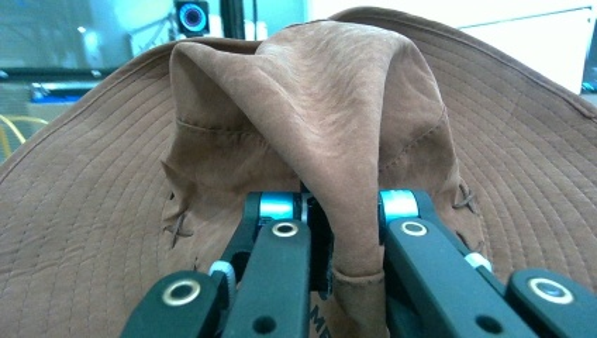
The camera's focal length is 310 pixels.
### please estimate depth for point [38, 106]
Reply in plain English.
The distance from the camera to point [38, 106] is 155 centimeters.

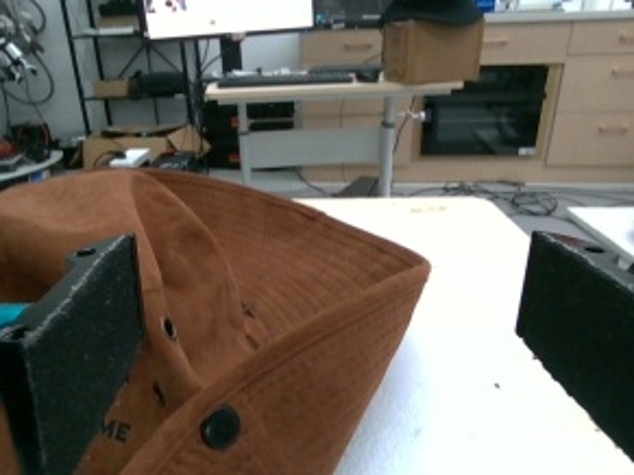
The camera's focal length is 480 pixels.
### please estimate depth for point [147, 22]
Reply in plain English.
The distance from the camera to point [147, 22] is 165 centimeters.

